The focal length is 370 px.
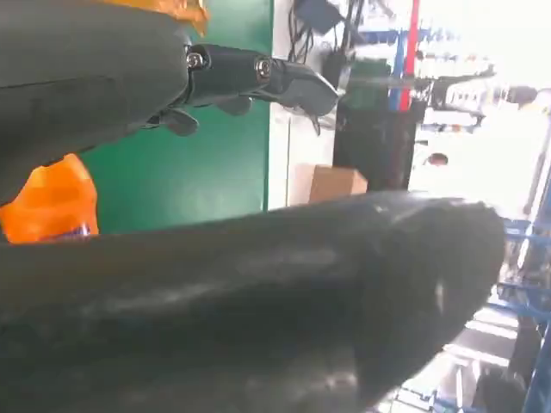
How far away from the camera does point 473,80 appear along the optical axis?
293.0 centimetres

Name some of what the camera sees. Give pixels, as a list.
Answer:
- orange bottle (52, 202)

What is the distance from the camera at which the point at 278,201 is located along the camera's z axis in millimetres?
921

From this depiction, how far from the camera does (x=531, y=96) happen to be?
294.1cm

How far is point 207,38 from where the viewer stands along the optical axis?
20.94 inches
